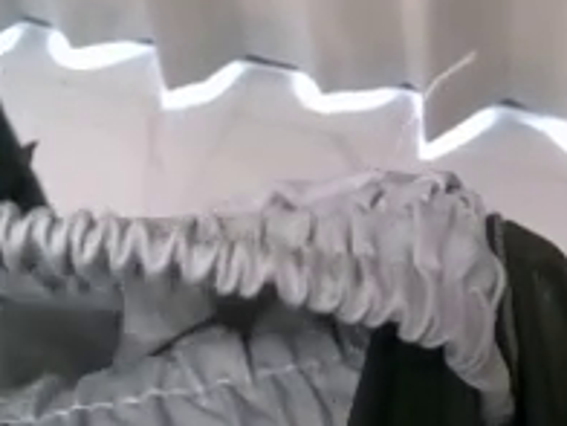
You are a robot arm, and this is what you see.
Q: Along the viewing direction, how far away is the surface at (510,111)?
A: 137.0 centimetres
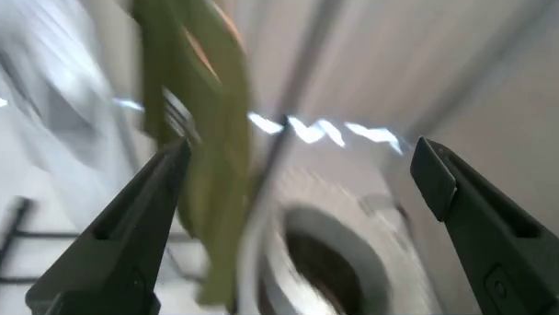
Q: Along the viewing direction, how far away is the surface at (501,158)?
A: 113.4 centimetres
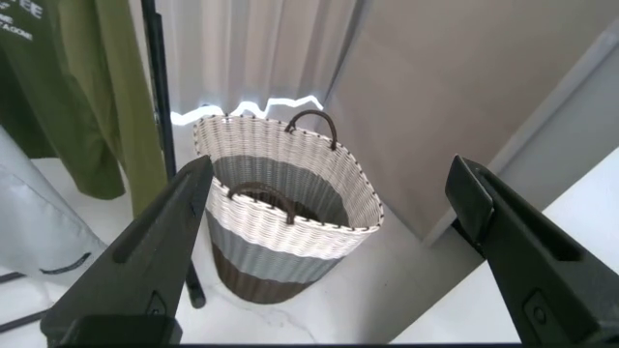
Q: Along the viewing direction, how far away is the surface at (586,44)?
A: 82.8 centimetres
